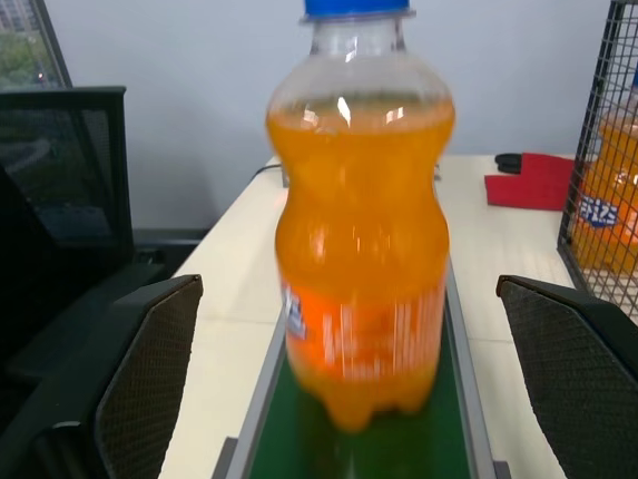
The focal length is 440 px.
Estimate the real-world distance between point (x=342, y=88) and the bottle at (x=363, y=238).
0.05 metres
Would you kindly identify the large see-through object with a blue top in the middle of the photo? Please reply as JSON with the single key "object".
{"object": "plastic bottle"}
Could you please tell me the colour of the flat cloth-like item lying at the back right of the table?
The flat item at the back right of the table is red.
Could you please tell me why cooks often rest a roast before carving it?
To help it keep its juices.
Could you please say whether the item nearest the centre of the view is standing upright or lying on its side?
It is standing upright.
